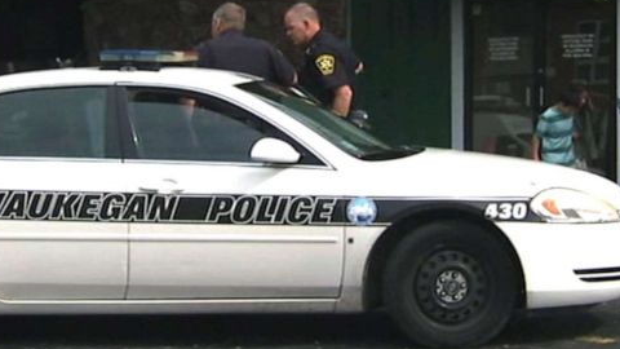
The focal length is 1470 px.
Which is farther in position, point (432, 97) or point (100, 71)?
point (432, 97)

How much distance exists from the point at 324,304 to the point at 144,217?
40.2 inches

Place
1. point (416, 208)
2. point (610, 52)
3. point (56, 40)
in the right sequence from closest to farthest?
point (416, 208) < point (610, 52) < point (56, 40)

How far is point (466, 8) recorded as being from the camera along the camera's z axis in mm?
15280

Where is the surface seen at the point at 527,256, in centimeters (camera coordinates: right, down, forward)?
(109, 41, 735)

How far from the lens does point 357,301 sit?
295 inches

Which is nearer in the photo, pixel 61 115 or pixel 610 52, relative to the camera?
pixel 61 115

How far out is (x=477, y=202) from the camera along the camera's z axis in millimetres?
7354

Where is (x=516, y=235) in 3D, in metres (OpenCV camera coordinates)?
(1.03, 0.31, 7.34)

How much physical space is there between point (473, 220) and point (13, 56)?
1772 centimetres

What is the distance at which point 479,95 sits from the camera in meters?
15.4

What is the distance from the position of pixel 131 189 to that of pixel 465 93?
331 inches

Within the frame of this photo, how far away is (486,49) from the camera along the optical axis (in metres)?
15.3

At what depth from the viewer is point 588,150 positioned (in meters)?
14.5

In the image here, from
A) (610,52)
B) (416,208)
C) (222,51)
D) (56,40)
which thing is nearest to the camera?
(416,208)

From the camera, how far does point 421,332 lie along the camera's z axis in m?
7.44

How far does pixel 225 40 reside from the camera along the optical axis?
32.4ft

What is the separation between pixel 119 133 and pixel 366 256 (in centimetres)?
143

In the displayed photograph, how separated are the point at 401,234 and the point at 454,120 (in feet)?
26.7

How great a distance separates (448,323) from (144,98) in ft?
6.44

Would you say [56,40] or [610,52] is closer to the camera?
[610,52]

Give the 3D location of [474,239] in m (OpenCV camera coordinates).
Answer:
(0.83, 0.33, 7.39)

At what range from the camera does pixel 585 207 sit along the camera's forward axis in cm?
745
